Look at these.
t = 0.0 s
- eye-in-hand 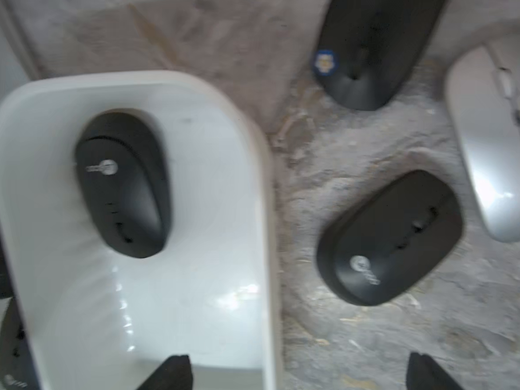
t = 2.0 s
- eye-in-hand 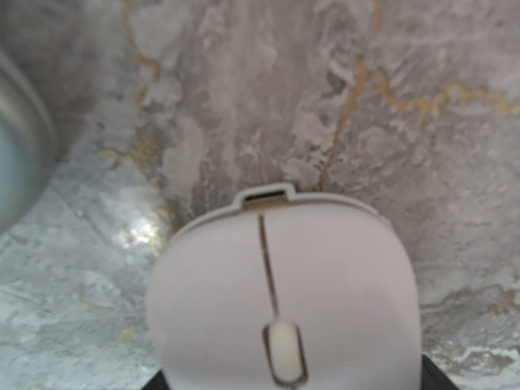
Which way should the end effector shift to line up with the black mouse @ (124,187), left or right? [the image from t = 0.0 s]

left

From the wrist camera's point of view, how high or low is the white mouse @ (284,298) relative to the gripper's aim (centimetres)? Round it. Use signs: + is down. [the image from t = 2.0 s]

-5

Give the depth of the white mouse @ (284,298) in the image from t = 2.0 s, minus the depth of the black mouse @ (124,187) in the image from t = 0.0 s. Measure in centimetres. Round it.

-14

